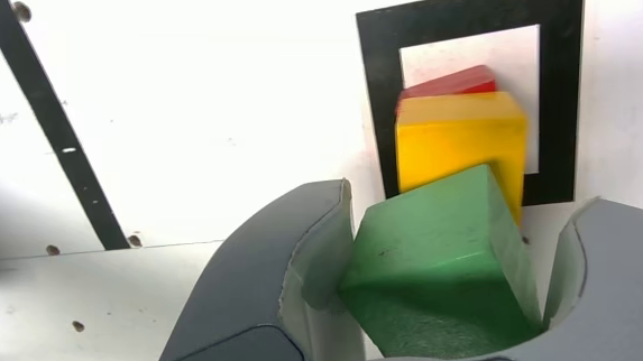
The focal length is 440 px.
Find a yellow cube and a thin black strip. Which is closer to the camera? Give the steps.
Yellow cube: at (457, 132), depth: about 13.8 cm
Thin black strip: at (23, 52), depth: about 23.0 cm
Depths: 13.8 < 23.0
Closer: yellow cube
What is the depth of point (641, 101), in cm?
19.9
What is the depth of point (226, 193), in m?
0.25
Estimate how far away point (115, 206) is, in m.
0.27
